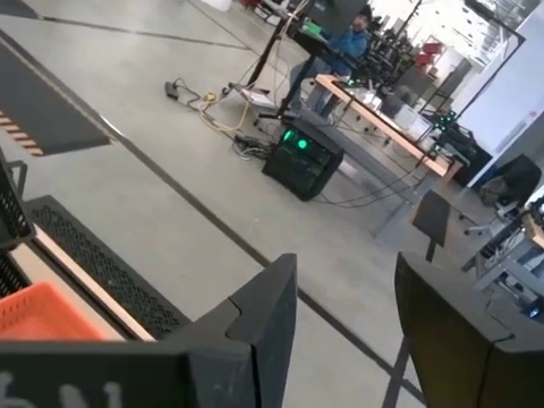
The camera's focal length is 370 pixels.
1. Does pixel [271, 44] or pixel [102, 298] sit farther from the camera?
Pixel [271, 44]
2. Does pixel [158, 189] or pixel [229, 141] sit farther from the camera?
Pixel [229, 141]
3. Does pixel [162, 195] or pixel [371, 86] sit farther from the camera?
Pixel [371, 86]
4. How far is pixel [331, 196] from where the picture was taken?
3.26 m
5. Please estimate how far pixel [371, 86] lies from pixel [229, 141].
1.33 m
